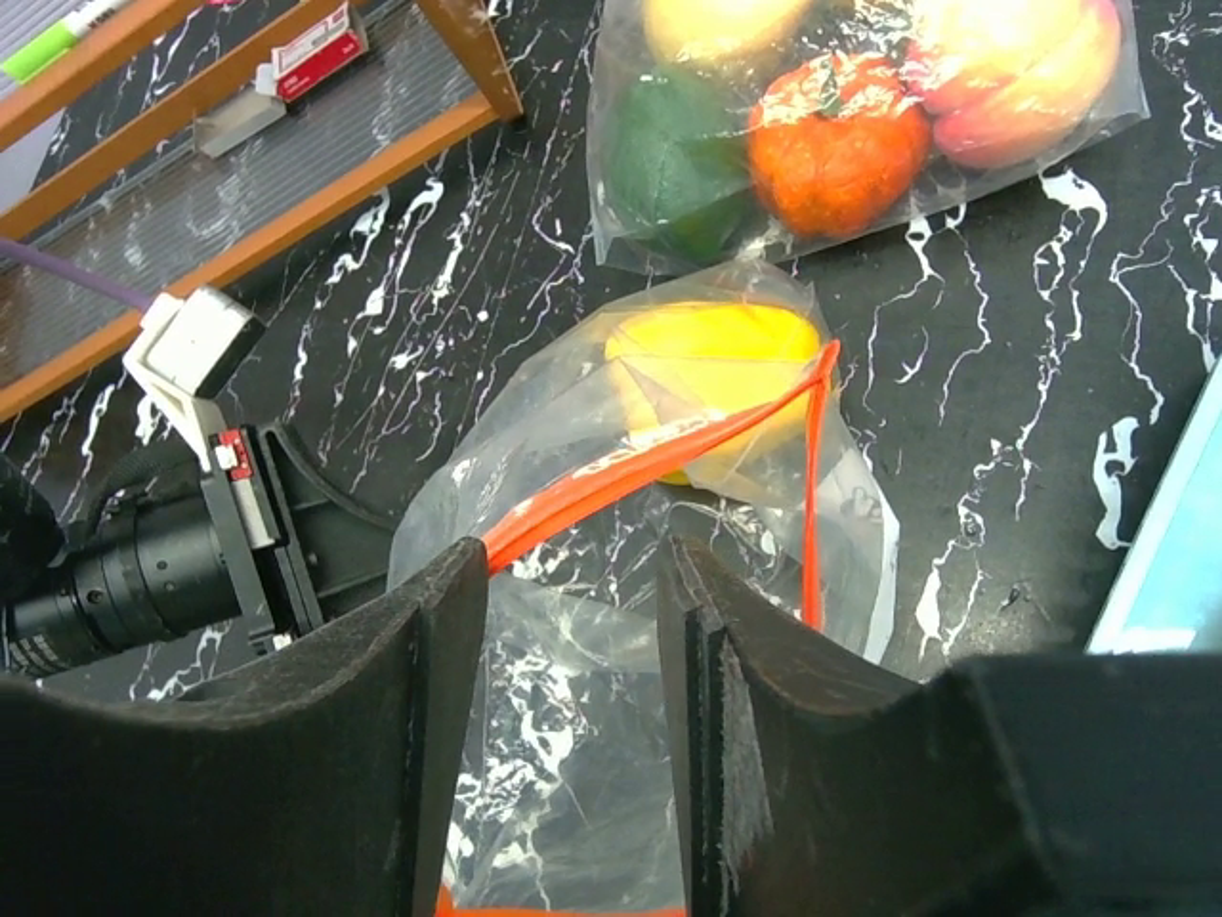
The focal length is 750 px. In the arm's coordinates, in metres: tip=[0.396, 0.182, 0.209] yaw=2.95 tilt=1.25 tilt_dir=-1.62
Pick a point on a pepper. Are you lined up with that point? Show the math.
Pepper: at (837, 142)
Where the gripper would land if lowered vertically: (763, 643)
Error right in the image ≈ 0.058 m
Error up in the image ≈ 0.195 m
Image right, in the arm's axes = (cos(yaw), sin(yaw)) = (cos(2.95), sin(2.95)) = (-0.982, 0.190)
Image up, in the arm's axes = (-sin(yaw), cos(yaw)) = (-0.190, -0.982)
Move = error right × image right + error up × image up = 0.058 × (-0.982, 0.190) + 0.195 × (-0.190, -0.982) = (-0.094, -0.180) m
Goal = tip + move = (0.396, 0.182) + (-0.094, -0.180) = (0.302, 0.002) m
Distance to move = √((-0.094)² + (-0.180)²) = 0.203 m
Lined up (within 0.02 m)? 0.203 ≥ 0.02, so no
